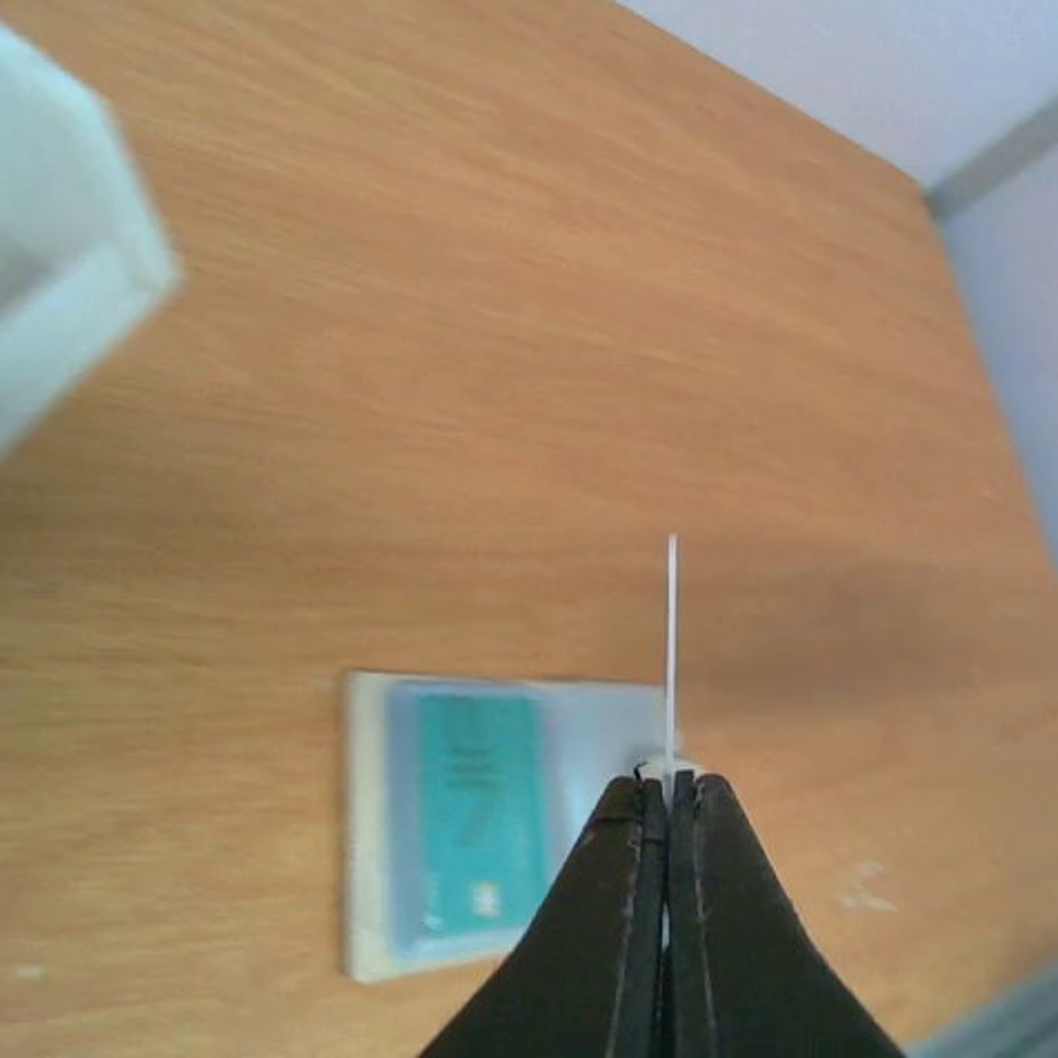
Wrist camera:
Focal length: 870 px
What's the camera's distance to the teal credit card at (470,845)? It's 31.6 centimetres away.
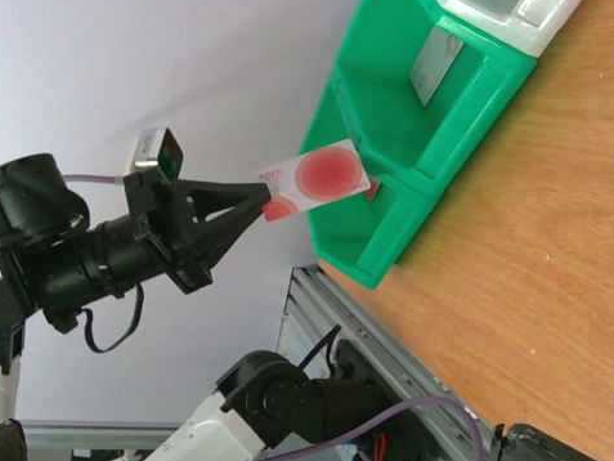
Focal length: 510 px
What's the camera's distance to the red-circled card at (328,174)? It's 40.2 centimetres away.
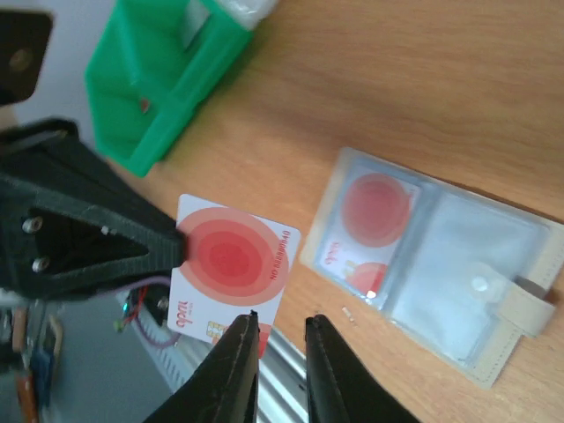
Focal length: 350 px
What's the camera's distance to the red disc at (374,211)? It's 25.0 centimetres away.
